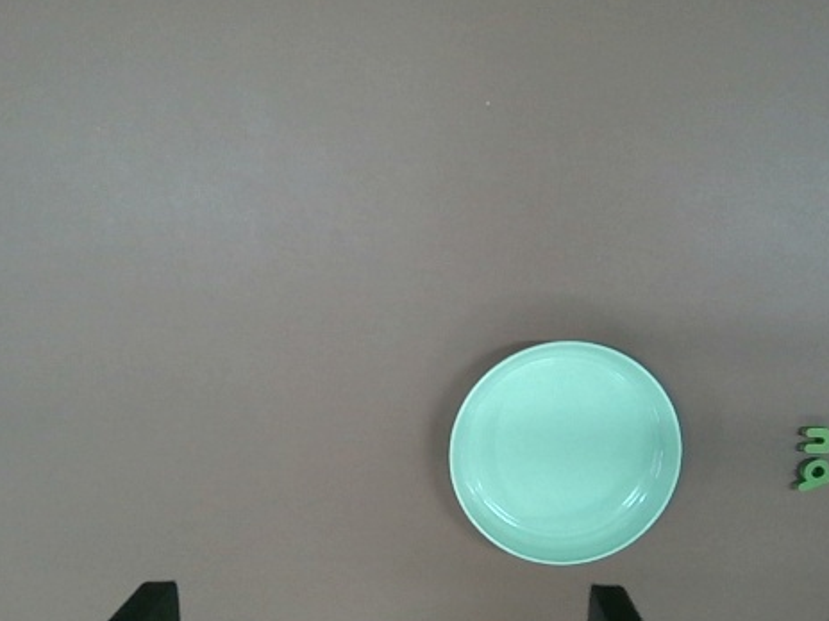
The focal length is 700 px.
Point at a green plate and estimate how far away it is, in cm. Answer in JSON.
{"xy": [567, 434], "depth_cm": 61.4}
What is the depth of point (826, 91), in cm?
57.0
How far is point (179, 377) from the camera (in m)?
0.613
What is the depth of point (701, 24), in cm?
56.3
